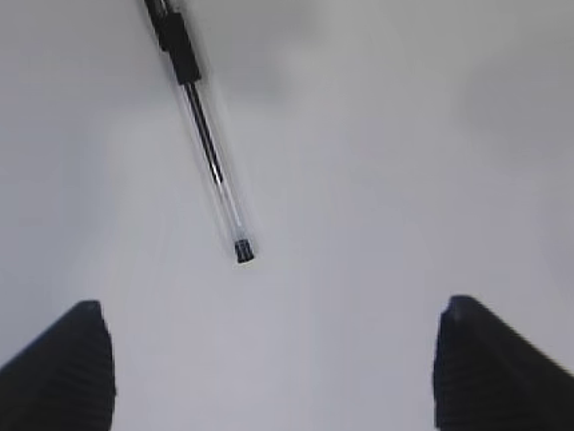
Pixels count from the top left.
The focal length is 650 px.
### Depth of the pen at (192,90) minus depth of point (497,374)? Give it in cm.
19.0

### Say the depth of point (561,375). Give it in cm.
9.2

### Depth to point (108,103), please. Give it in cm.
28.2

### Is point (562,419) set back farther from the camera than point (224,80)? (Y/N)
N.

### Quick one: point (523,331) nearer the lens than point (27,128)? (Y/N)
N.

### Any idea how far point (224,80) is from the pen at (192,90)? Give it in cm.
1.6

